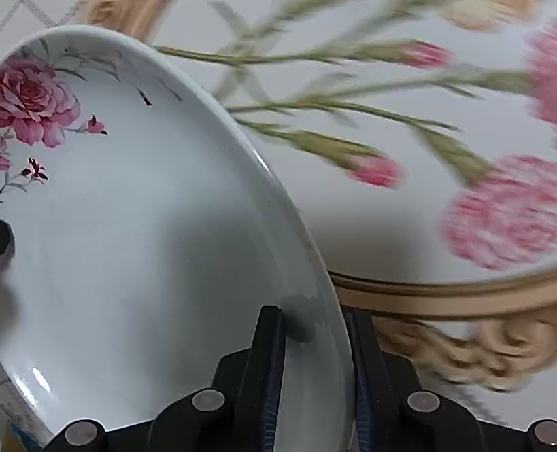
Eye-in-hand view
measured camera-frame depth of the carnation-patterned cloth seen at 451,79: 10.9 cm
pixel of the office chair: no office chair in this image
